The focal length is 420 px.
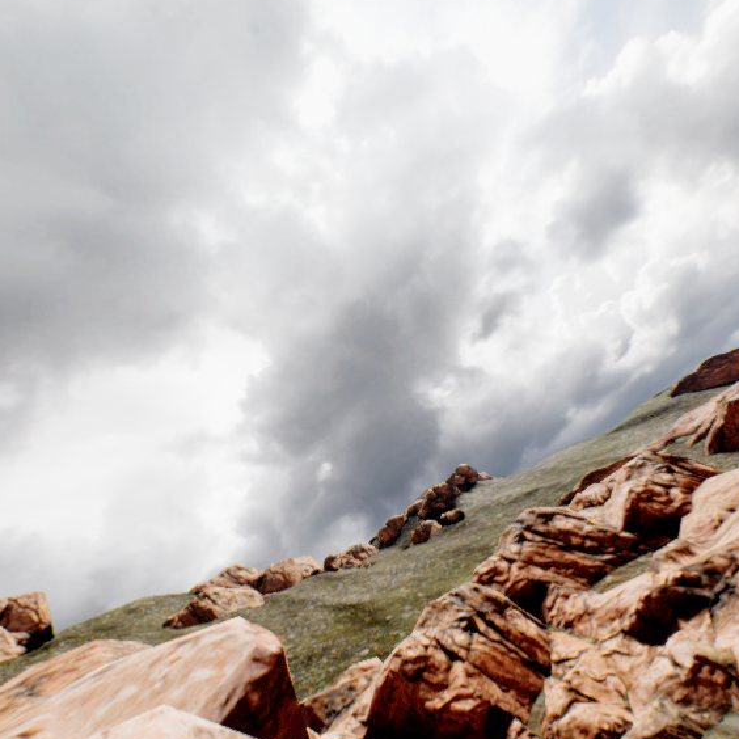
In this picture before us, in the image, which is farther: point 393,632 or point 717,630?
point 393,632

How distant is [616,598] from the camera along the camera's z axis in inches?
1231

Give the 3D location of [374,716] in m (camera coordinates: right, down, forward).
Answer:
(0.32, 21.90, 27.12)

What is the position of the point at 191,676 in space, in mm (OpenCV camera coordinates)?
(-5063, 8786, 12312)

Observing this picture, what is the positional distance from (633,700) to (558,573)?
1694 centimetres

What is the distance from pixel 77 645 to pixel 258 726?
88313mm

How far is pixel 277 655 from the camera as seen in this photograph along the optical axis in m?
12.8

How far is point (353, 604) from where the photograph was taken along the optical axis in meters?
61.4

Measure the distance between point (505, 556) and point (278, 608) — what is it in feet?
151

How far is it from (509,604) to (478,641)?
6.14 metres

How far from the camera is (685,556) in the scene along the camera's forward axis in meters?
31.9

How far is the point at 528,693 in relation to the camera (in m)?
27.7

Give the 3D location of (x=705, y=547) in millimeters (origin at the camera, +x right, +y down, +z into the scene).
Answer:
(27139, 14323, 33861)

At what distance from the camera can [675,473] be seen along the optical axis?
45.3m

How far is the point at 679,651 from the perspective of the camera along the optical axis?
2285cm

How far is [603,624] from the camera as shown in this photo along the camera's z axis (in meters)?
30.7

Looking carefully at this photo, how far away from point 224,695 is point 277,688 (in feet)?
4.91

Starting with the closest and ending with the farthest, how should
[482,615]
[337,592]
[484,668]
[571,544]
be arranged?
[484,668] → [482,615] → [571,544] → [337,592]

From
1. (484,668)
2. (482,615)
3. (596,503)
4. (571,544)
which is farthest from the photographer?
(596,503)

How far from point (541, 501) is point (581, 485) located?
28.7ft

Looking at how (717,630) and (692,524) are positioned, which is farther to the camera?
(692,524)

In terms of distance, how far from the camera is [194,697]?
11453mm

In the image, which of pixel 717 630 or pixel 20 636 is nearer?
pixel 717 630
